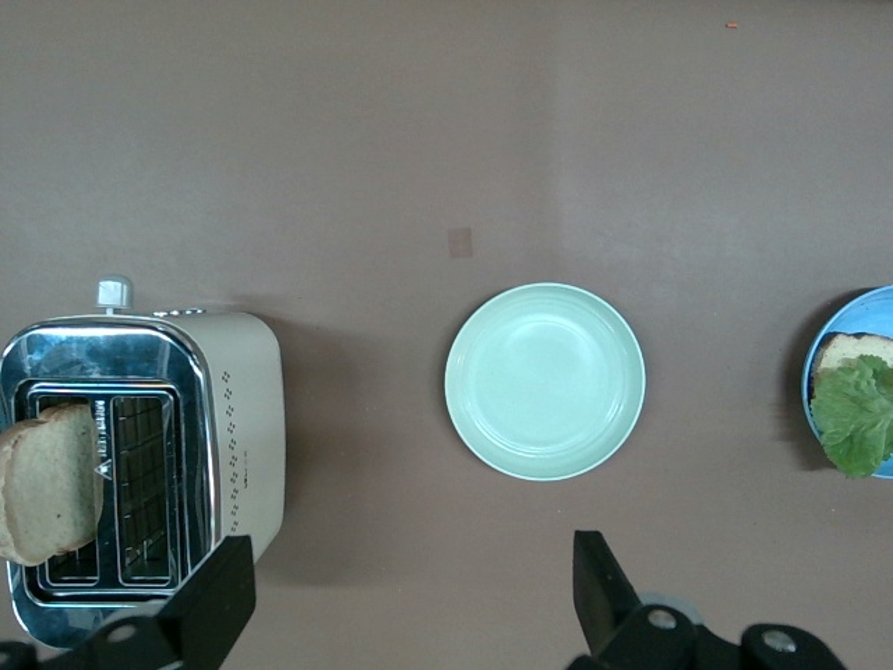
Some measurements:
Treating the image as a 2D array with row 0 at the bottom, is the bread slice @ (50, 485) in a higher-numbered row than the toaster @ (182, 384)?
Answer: no
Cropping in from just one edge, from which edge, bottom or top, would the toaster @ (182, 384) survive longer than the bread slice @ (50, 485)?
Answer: bottom
